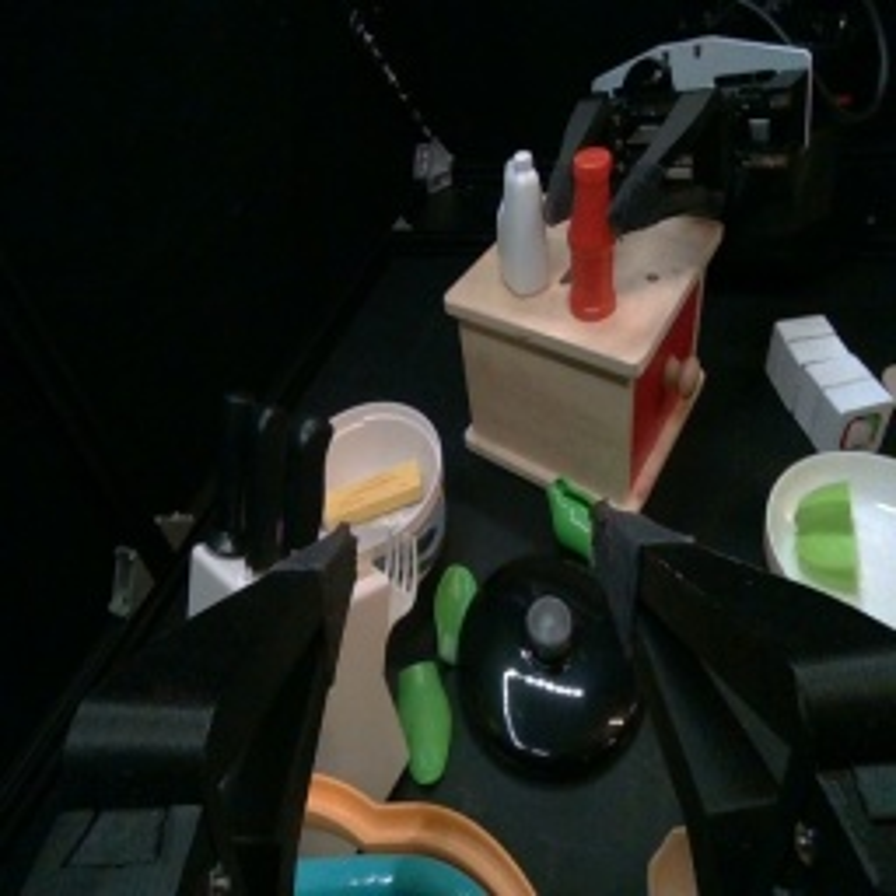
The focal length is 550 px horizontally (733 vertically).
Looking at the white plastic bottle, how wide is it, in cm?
2.9 centimetres
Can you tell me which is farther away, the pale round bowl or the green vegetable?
The pale round bowl
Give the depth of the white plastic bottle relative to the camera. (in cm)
34.4 centimetres
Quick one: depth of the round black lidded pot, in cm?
31.3 centimetres
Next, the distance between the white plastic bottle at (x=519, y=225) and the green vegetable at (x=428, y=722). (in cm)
23.4 centimetres
